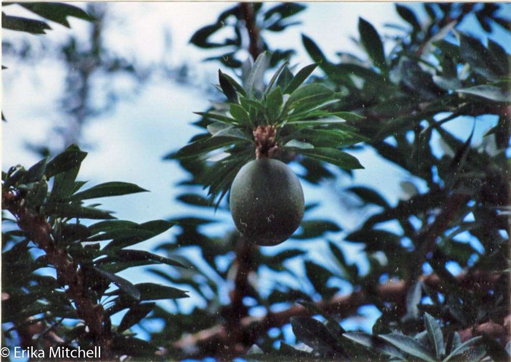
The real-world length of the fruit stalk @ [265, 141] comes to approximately 0.030 meters.
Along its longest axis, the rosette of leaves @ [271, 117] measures 0.188 meters.
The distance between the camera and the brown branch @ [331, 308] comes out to 0.889 meters.
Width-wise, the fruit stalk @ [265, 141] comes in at 0.020 meters.
